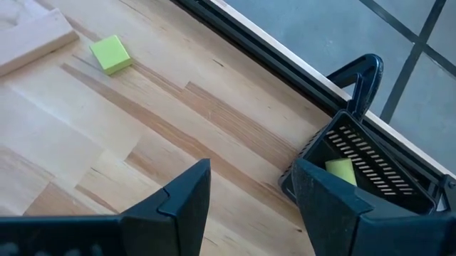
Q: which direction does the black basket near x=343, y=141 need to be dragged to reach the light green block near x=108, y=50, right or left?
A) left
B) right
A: A) left
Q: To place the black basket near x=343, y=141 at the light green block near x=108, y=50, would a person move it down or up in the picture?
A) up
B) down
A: A) up
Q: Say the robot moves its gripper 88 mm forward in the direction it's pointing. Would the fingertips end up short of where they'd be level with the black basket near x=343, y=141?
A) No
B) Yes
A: B) Yes
